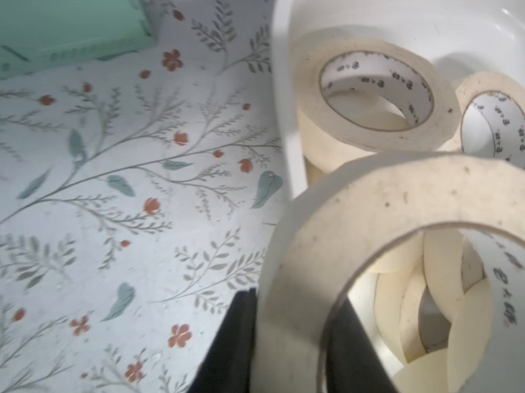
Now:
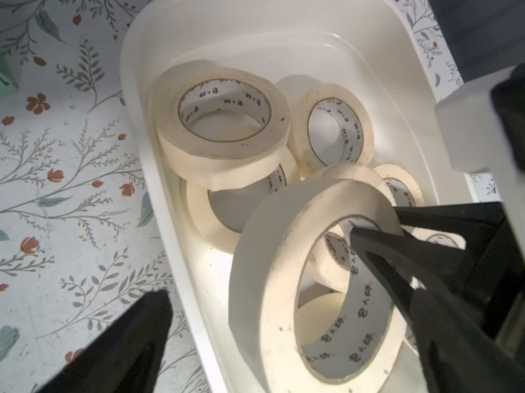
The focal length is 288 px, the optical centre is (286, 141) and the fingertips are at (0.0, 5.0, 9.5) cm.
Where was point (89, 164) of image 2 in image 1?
[213, 131]
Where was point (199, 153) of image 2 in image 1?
[348, 140]
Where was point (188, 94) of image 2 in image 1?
[328, 65]
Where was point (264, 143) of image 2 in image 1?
[430, 140]
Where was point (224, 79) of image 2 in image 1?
[369, 52]
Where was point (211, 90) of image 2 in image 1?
[351, 64]
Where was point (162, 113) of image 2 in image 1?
[301, 84]
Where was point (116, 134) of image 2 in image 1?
[241, 102]
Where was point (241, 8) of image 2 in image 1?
out of view
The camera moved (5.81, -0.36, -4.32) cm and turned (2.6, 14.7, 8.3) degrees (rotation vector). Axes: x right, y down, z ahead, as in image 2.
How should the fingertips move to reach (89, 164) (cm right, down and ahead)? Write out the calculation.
Same point in image 1: (213, 131)
Lens distortion: small
Without the rotation = (213, 131) rotated by (-2.6, -14.7, -8.3) degrees = (127, 161)
Parallax in x = 127 - 89 = 38 px
Pixels from centre = 127 - 286 = -159 px
Depth = (focal length * move right - pixels from centre * move ahead) / parallax = (288 * 5.81 - (-159) * (-4.32)) / 38 = (1673.28 - 686.88) / 38 = 986.4 / 38 = 26.0 cm
Right of the camera ~ -17.9 cm
Down from the camera ~ 1.9 cm
Offset = (right, down, depth) - fingertips = (-17.9, 1.9, 26.0) - (0.0, 5.0, 9.5) = (-17.9, -3.1, 16.5) cm
Between the fingers? no
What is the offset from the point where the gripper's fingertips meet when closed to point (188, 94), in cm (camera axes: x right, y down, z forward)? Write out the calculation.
Same point in image 1: (328, 65)
Lens distortion: small
Without the rotation = (328, 65) rotated by (-2.6, -14.7, -8.3) degrees = (243, 79)
Parallax in x = 243 - 188 = 55 px
Pixels from centre = 243 - 286 = -43 px
Depth = (focal length * move right - pixels from centre * move ahead) / parallax = (288 * 5.81 - (-43) * (-4.32)) / 55 = (1673.28 - 185.76) / 55 = 1487.52 / 55 = 27.0 cm
Right of the camera ~ -9.2 cm
Down from the camera ~ -4.2 cm
Offset = (right, down, depth) - fingertips = (-9.2, -4.2, 27.0) - (0.0, 5.0, 9.5) = (-9.2, -9.2, 17.5) cm
Between the fingers? no
